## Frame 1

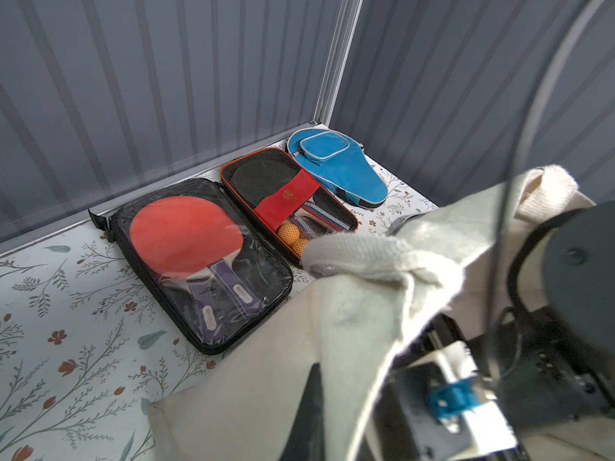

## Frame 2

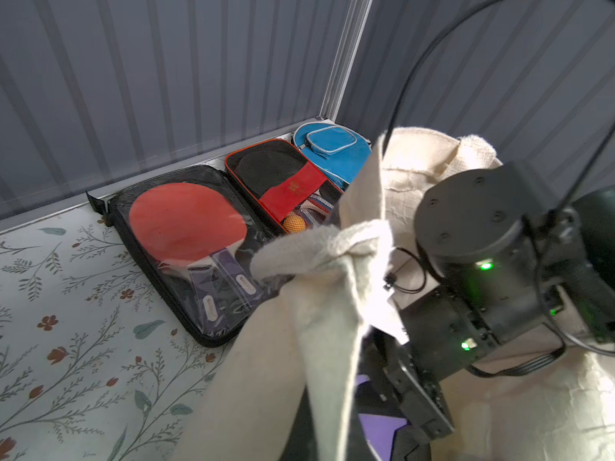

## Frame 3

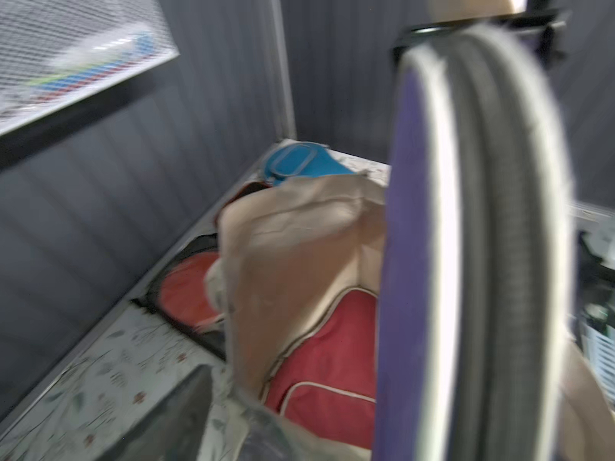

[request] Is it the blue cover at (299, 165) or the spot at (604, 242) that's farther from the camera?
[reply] blue cover at (299, 165)
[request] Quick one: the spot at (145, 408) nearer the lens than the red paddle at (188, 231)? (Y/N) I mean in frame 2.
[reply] Y
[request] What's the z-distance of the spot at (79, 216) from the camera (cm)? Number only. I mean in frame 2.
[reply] 39.9
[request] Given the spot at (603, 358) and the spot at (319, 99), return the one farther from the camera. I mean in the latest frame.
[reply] spot at (319, 99)
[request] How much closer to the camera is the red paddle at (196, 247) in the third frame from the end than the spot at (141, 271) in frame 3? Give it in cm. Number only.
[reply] 17.1
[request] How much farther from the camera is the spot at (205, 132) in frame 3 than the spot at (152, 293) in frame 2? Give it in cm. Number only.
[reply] 26.2
